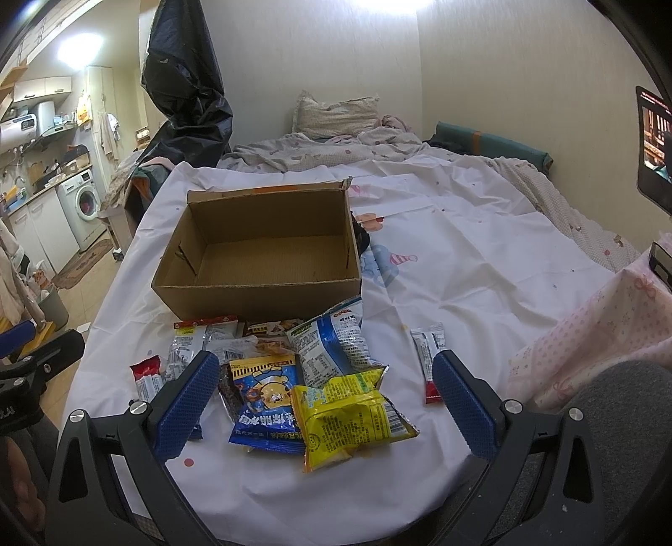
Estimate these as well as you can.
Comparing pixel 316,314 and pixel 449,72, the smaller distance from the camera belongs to pixel 316,314.
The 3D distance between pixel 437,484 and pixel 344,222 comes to 16.3 inches.
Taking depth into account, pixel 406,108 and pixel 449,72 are 18.6 inches apart.
